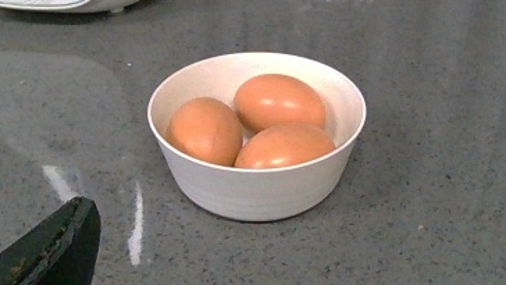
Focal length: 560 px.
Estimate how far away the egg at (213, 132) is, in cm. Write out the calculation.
Real span ≈ 4.2 cm
Edges: (172, 114), (241, 144)
Apparent span = sqrt((241 - 172)^2 + (144 - 114)^2) = 75 px
Depth = focal length * real span / apparent span = 560 * 4.2 / 75 = 31.4 cm
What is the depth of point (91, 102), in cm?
39.3
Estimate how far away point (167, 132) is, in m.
0.302
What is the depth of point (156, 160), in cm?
33.7
